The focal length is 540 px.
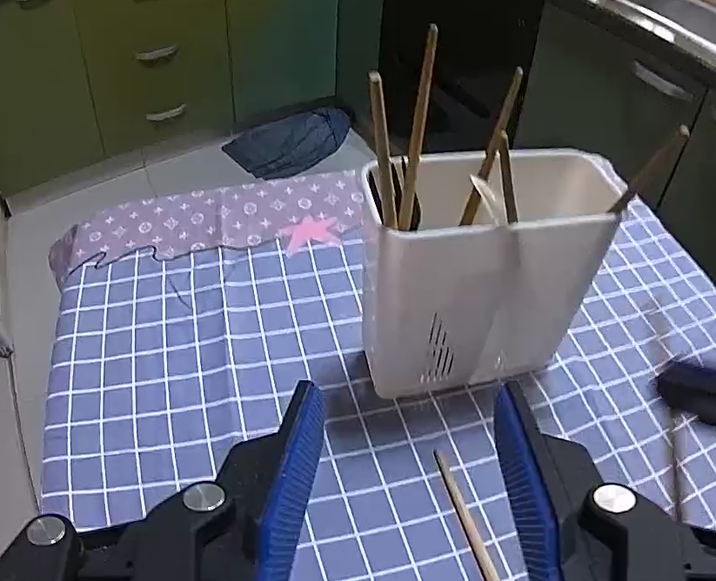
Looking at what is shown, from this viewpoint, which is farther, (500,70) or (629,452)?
(500,70)

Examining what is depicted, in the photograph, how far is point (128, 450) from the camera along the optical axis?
0.333 m

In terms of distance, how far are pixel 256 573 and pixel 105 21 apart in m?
1.654

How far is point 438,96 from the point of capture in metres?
1.393

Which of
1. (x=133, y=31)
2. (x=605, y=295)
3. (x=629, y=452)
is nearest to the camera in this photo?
(x=629, y=452)

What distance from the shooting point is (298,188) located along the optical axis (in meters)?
0.523

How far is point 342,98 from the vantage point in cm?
191.6

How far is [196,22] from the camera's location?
146.1cm

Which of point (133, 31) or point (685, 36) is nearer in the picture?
point (685, 36)

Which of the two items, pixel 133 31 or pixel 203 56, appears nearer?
pixel 133 31

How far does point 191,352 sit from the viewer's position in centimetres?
39.0

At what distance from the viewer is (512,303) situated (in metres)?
0.305

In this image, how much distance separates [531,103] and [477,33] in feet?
0.751

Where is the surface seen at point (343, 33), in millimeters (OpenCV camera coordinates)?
(-65, -885, 1703)

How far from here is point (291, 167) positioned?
5.771 feet

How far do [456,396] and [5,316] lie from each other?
139.6cm

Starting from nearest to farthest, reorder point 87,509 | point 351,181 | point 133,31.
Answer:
point 87,509 < point 351,181 < point 133,31

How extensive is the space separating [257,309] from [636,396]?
0.305 m

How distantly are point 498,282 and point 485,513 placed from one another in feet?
0.486

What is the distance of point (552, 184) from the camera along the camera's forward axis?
1.022 ft

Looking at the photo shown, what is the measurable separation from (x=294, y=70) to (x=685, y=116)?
138.1cm

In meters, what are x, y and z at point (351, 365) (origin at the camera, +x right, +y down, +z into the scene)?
(-0.005, 0.054, 0.387)

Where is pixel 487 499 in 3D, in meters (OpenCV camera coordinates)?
(0.080, 0.135, 0.317)
